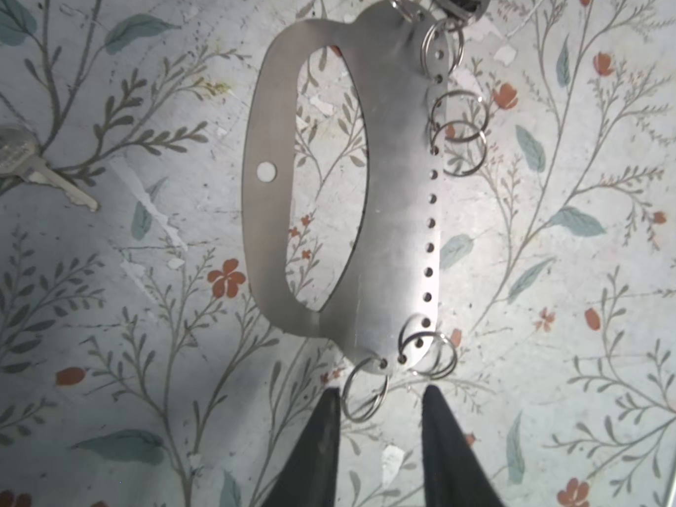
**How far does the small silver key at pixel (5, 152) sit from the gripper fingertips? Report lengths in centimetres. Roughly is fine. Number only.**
15

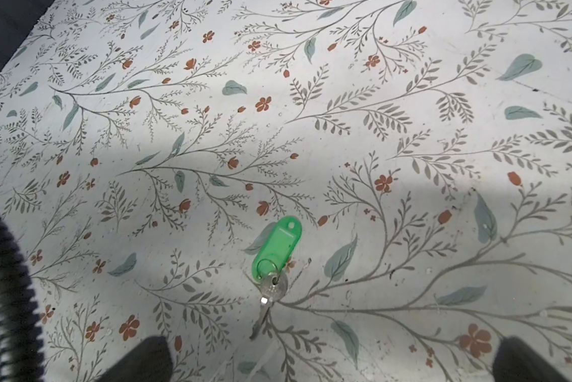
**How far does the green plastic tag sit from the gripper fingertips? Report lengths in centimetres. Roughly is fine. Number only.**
15

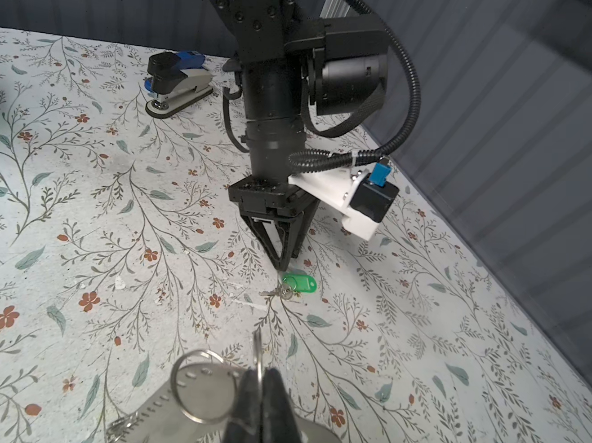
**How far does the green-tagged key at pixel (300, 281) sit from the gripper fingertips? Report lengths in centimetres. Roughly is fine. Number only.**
29

